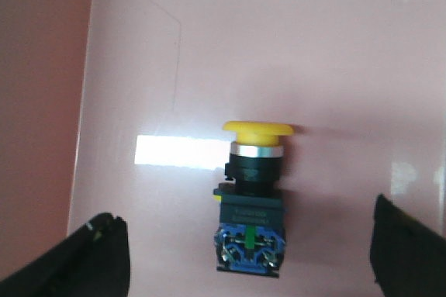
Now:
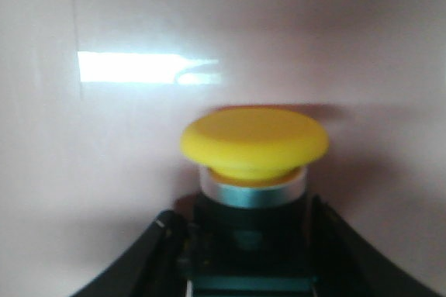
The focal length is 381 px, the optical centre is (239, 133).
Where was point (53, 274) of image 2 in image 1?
[134, 212]
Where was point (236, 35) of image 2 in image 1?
[256, 86]
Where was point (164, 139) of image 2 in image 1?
[211, 137]
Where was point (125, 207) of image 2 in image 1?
[183, 174]
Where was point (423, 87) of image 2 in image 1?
[354, 123]
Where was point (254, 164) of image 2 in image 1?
[258, 137]
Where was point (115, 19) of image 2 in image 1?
[197, 73]
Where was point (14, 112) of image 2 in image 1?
[136, 114]
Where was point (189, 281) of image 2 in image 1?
on the gripper
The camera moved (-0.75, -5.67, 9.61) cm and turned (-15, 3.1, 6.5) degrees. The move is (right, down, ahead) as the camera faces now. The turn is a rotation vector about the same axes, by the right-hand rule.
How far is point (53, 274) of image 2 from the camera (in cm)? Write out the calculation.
In image 1: (134, 212)
Lens distortion: small
Without the rotation = (134, 212) rotated by (15, -3.1, -6.5) degrees = (118, 124)
Parallax in y = 124 − 274 = -150 px
Pixels from centre = 124 − 133 = -9 px
Depth = (focal length × move down − pixels from centre × move ahead) ÷ parallax = (381 × (-5.67) − (-9) × 9.61) ÷ (-150) = (-2160.27 − (-86.49)) ÷ (-150) = -2073.78 ÷ (-150) = 13.8 cm
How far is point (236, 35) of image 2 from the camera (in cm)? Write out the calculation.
In image 1: (256, 86)
Lens distortion: small
Without the rotation = (256, 86) rotated by (15, -3.1, -6.5) degrees = (224, -22)
Parallax in y = -22 − 35 = -57 px
Pixels from centre = -22 − 133 = -155 px
Depth = (focal length × move down − pixels from centre × move ahead) ÷ parallax = (381 × (-5.67) − (-155) × 9.61) ÷ (-57) = (-2160.27 − (-1489.55)) ÷ (-57) = -670.72 ÷ (-57) = 11.8 cm
